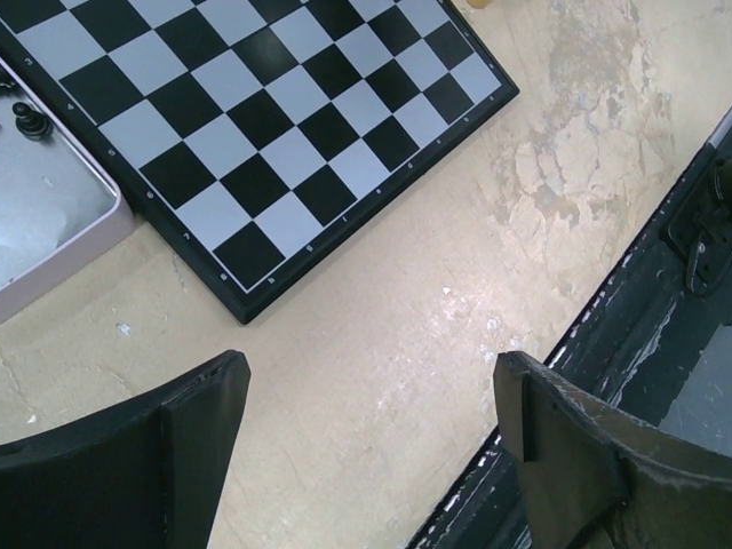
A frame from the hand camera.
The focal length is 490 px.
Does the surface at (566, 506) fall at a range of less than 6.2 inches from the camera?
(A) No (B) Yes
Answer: B
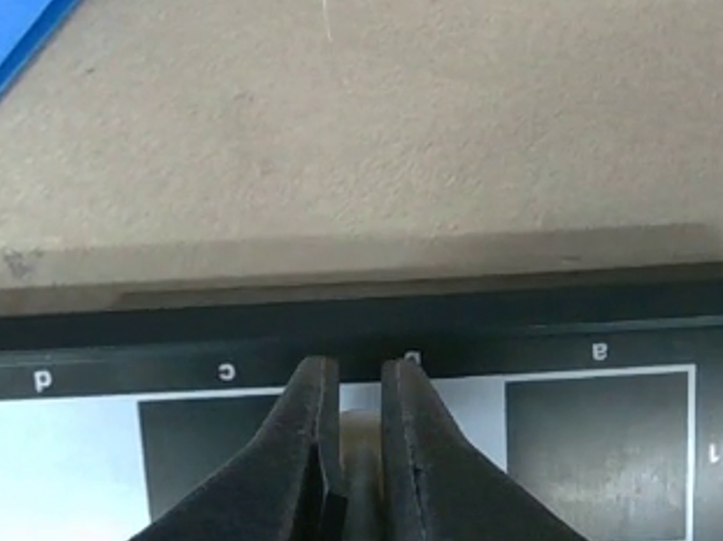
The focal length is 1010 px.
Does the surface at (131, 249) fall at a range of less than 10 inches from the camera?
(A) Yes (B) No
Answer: A
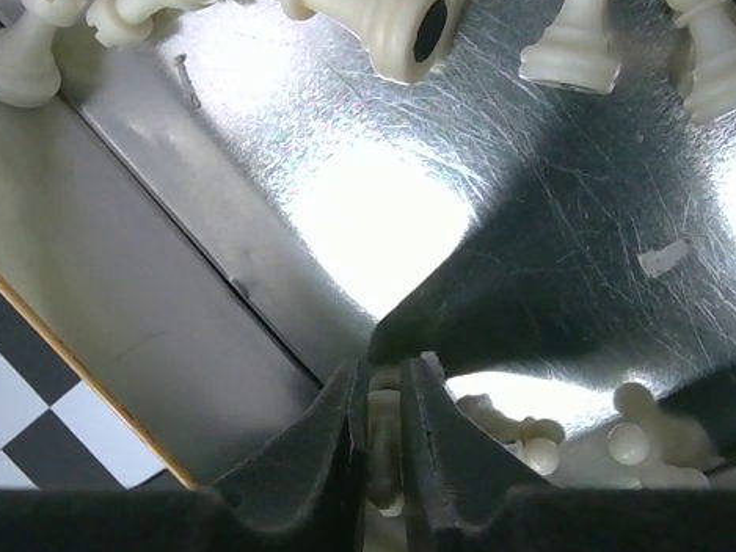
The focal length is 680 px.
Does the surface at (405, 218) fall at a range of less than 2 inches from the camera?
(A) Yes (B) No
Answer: B
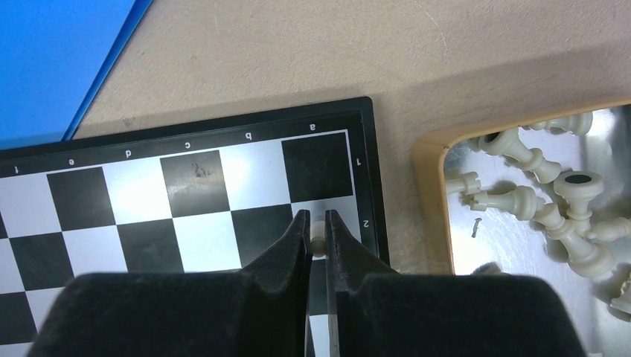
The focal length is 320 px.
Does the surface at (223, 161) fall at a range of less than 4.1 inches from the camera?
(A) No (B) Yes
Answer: A
